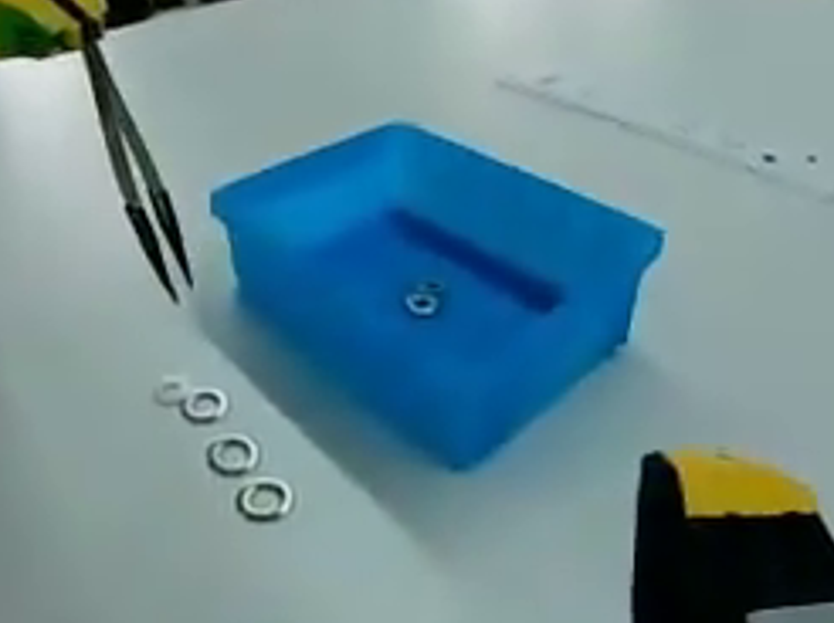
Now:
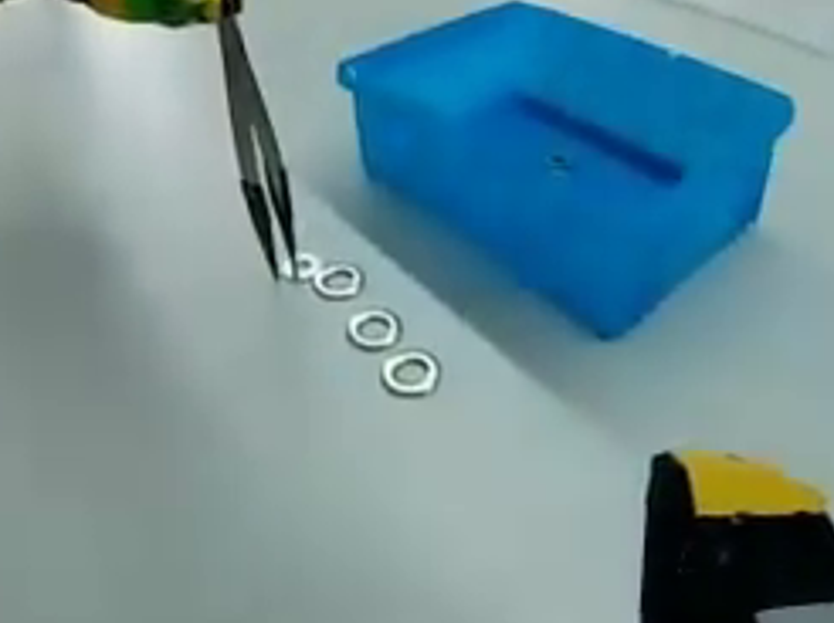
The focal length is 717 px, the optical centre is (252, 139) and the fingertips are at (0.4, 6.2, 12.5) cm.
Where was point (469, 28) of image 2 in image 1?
[346, 152]
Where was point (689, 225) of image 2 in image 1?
[552, 356]
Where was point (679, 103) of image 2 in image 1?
[553, 229]
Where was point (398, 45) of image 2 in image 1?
[273, 171]
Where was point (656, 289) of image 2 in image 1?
[512, 420]
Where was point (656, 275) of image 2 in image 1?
[512, 407]
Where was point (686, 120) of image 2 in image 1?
[559, 246]
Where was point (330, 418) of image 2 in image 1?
[187, 539]
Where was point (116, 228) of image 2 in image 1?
[3, 335]
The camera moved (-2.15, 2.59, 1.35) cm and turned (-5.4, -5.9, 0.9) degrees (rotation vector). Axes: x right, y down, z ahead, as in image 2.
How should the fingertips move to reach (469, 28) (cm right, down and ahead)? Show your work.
Same point in image 1: (346, 152)
Lens distortion: too large to triangulate
Estimated depth ≈ 34.1 cm
Right of the camera ≈ 10.8 cm
Down from the camera ≈ -5.5 cm
Offset = (right, down, depth) - fingertips = (10.8, -5.5, 34.1) - (0.4, 6.2, 12.5) = (10.4, -11.7, 21.6) cm
Between the fingers? no
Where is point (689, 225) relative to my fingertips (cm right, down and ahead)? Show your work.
Same point in image 1: (552, 356)
Lens distortion: too large to triangulate
Estimated depth ≈ 19.9 cm
Right of the camera ≈ 14.1 cm
Down from the camera ≈ 2.8 cm
Offset = (right, down, depth) - fingertips = (14.1, 2.8, 19.9) - (0.4, 6.2, 12.5) = (13.7, -3.4, 7.4) cm
Between the fingers? no
